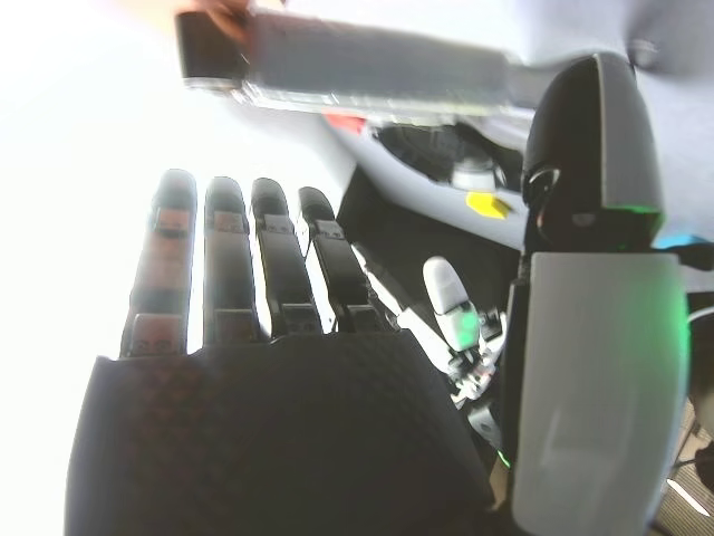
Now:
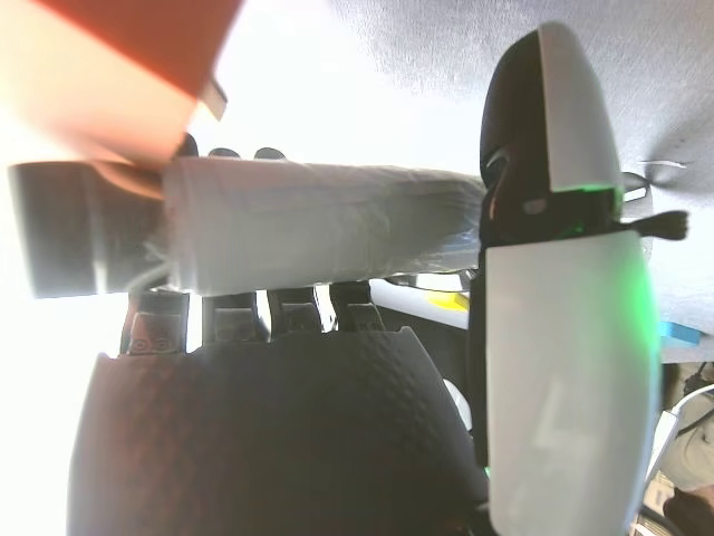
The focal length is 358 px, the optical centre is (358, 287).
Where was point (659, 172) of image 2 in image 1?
[640, 55]
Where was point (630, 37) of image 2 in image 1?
out of view
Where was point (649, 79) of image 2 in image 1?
out of view
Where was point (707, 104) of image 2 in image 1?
out of view
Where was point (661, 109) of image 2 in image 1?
out of view
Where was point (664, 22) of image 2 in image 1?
out of view
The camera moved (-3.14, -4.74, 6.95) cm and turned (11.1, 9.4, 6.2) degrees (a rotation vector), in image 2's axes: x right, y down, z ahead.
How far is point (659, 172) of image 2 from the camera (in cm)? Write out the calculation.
Match in image 1: (640, 55)
Lens distortion: too large to triangulate
Depth by eye ≈ 16.2 cm
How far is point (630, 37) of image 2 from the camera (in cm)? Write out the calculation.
Match in image 1: out of view, so can't triangulate
Depth by eye ≈ 11.1 cm
